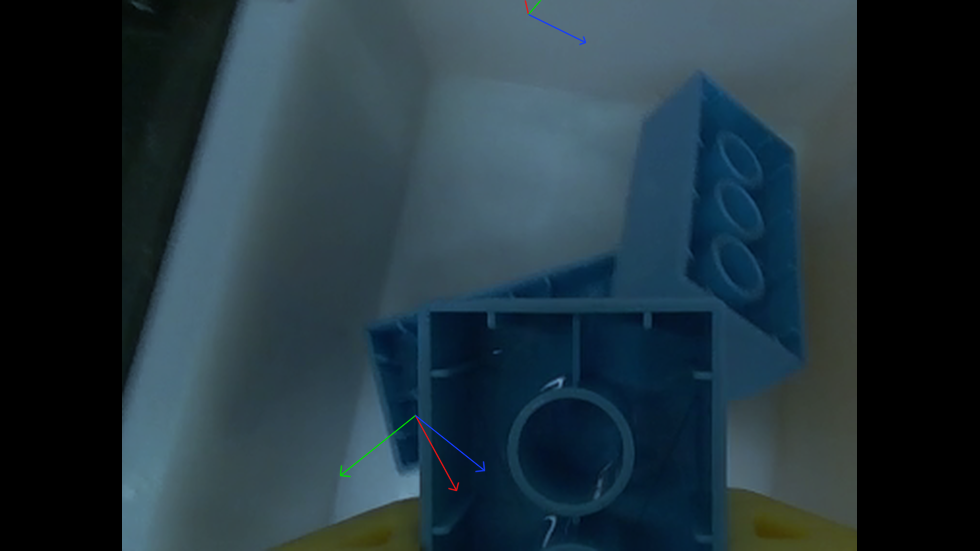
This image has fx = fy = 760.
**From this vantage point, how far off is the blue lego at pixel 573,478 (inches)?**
About 3.2 inches.

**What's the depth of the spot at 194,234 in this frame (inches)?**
About 4.4 inches.

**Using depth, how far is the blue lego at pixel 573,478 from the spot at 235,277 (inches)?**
About 2.3 inches.

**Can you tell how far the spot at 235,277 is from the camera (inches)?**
About 4.4 inches.

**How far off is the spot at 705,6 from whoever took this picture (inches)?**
About 5.4 inches.

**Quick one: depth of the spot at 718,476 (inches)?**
About 2.9 inches.

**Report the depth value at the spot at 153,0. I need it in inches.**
About 7.4 inches.

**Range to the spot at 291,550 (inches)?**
About 3.1 inches.

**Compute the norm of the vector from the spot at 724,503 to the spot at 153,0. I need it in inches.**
About 7.0 inches.

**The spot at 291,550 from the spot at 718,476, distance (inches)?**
About 1.7 inches.

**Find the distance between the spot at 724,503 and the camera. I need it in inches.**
About 2.9 inches.

